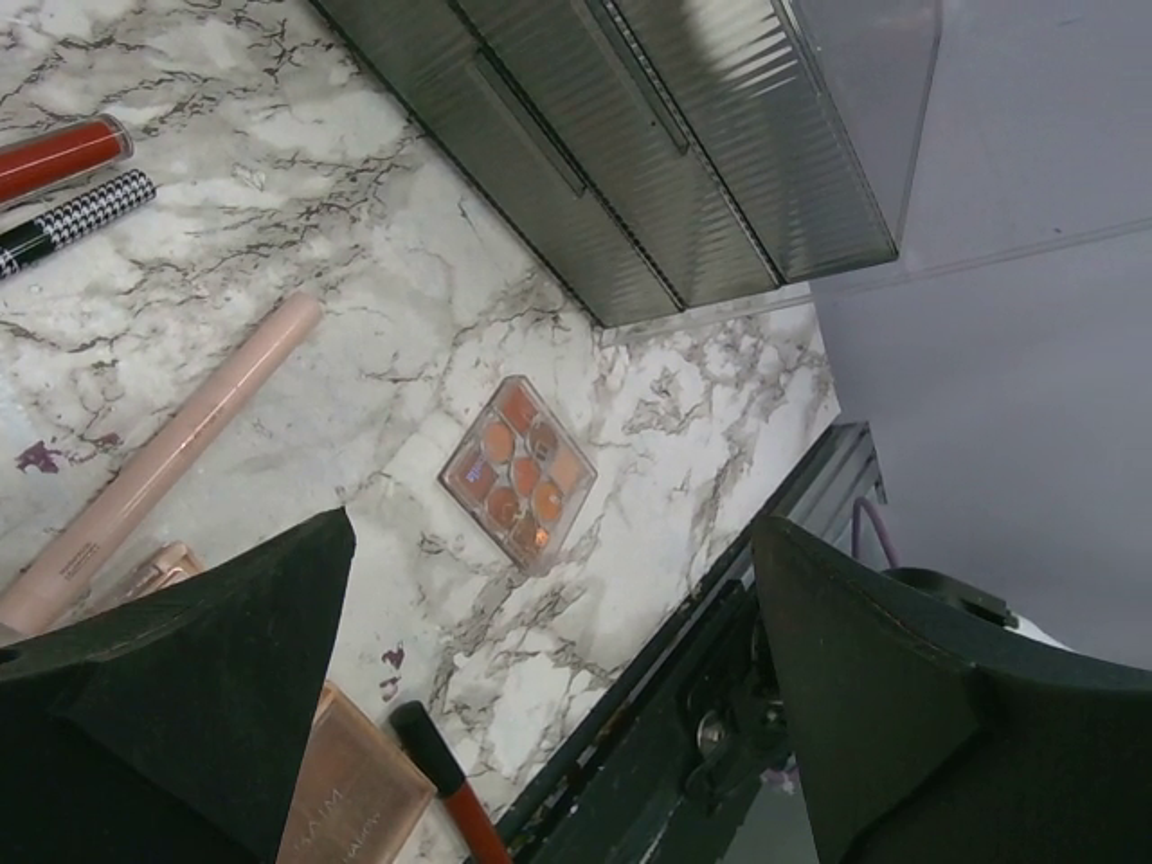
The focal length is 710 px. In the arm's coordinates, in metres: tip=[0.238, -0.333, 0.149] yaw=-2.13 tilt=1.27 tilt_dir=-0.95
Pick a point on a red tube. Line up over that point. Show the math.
Red tube: at (38, 162)
Spot straight below the gripper: (250, 551)
Error right in the picture ~ -0.074 m
Error up in the picture ~ 0.100 m
Picture right, in the arm's axes = (cos(yaw), sin(yaw)) = (cos(-2.13), sin(-2.13)) = (-0.531, -0.848)
Picture up, in the arm's axes = (-sin(yaw), cos(yaw)) = (0.848, -0.531)
Move = error right * picture right + error up * picture up = -0.074 * (-0.531, -0.848) + 0.100 * (0.848, -0.531) = (0.124, 0.010) m
Goal = tip + move = (0.238, -0.333) + (0.124, 0.010) = (0.362, -0.323) m
Distance to move = sqrt(0.124**2 + 0.010**2) = 0.124 m
Lined up already (within 0.02 m)? 0.124 >= 0.02, so no
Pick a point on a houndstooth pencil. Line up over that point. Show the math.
Houndstooth pencil: at (90, 211)
Spot straight below the gripper: (250, 551)
Error right in the picture ~ -0.061 m
Error up in the picture ~ 0.093 m
Picture right, in the arm's axes = (cos(yaw), sin(yaw)) = (cos(-2.13), sin(-2.13)) = (-0.531, -0.848)
Picture up, in the arm's axes = (-sin(yaw), cos(yaw)) = (0.848, -0.531)
Move = error right * picture right + error up * picture up = -0.061 * (-0.531, -0.848) + 0.093 * (0.848, -0.531) = (0.111, 0.002) m
Goal = tip + move = (0.238, -0.333) + (0.111, 0.002) = (0.349, -0.331) m
Distance to move = sqrt(0.111**2 + 0.002**2) = 0.111 m
Lined up already (within 0.02 m)? 0.111 >= 0.02, so no
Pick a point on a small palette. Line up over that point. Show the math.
Small palette: at (517, 472)
Spot straight below the gripper: (250, 551)
Error right in the picture ~ 0.114 m
Error up in the picture ~ 0.040 m
Picture right, in the arm's axes = (cos(yaw), sin(yaw)) = (cos(-2.13), sin(-2.13)) = (-0.531, -0.848)
Picture up, in the arm's axes = (-sin(yaw), cos(yaw)) = (0.848, -0.531)
Move = error right * picture right + error up * picture up = 0.114 * (-0.531, -0.848) + 0.040 * (0.848, -0.531) = (-0.027, -0.118) m
Goal = tip + move = (0.238, -0.333) + (-0.027, -0.118) = (0.211, -0.451) m
Distance to move = sqrt((-0.027)**2 + (-0.118)**2) = 0.121 m
Lined up already (within 0.02 m)? 0.121 >= 0.02, so no
